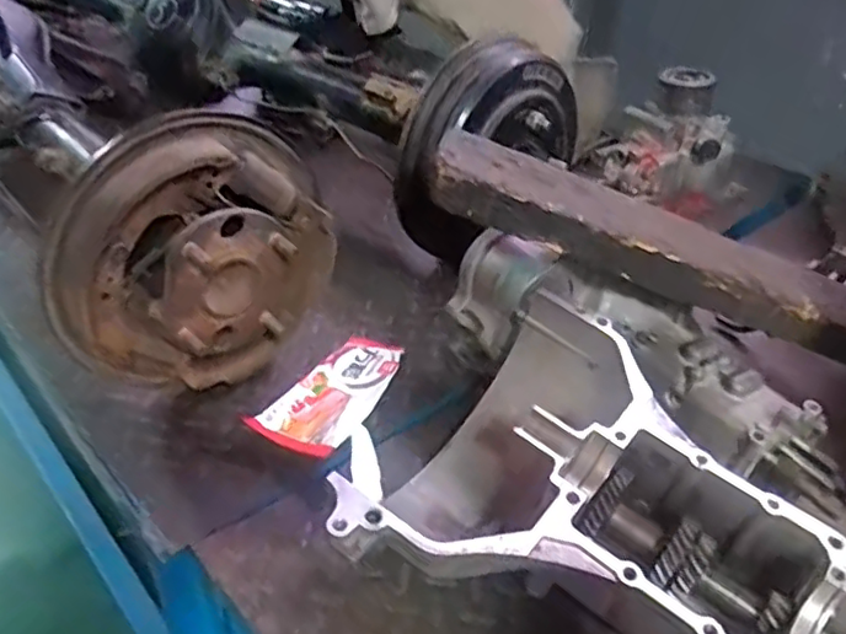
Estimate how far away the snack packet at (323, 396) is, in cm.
71.8
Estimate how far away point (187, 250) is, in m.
0.63
